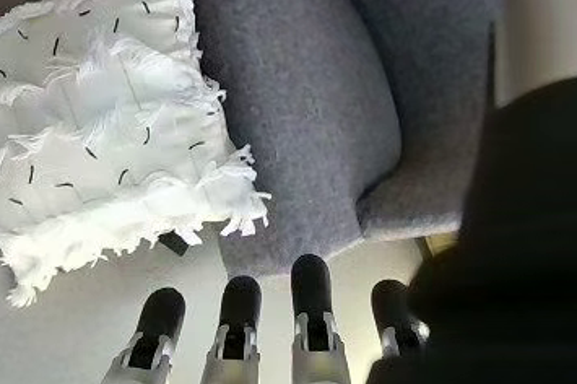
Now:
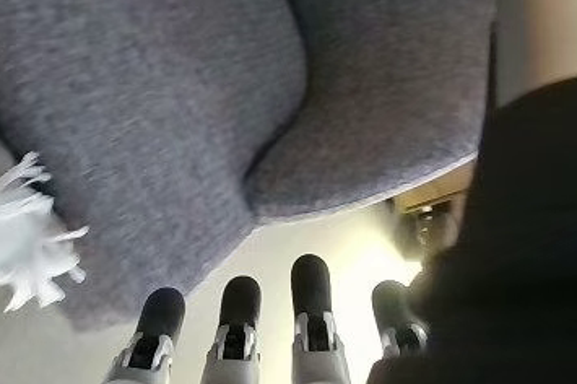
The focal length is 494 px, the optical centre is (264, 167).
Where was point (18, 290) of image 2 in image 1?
[231, 221]
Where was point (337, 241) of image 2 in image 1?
hidden
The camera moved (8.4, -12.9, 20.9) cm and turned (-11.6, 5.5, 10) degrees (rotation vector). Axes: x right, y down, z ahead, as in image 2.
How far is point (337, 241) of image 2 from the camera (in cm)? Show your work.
In image 1: hidden, so can't triangulate
Depth by eye ≈ 132.0 cm
